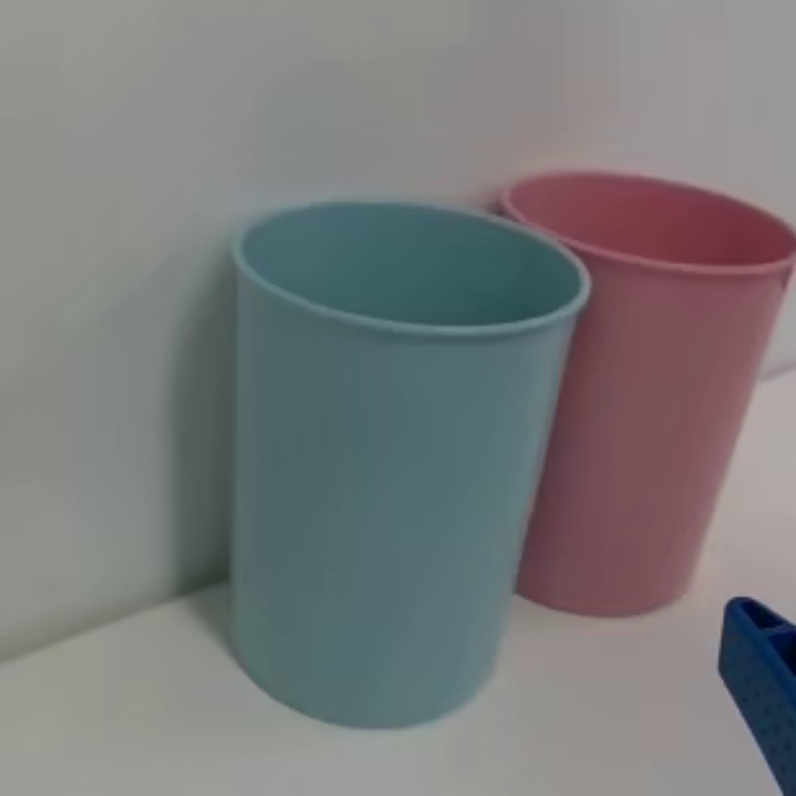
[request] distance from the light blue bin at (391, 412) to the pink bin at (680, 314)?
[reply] 6.8 in.
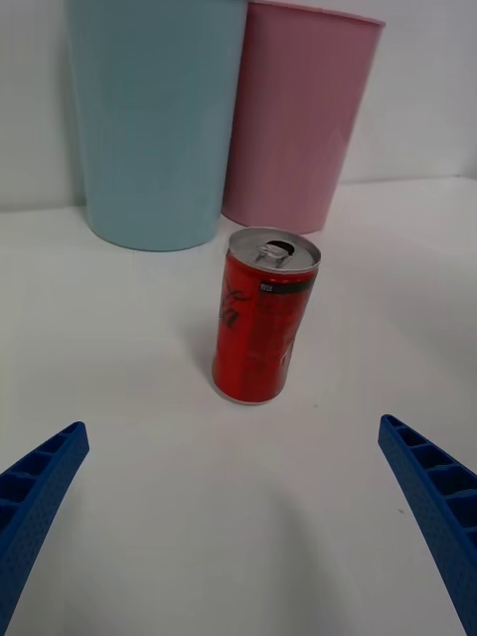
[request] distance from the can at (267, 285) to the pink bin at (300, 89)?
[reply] 11.6 in.
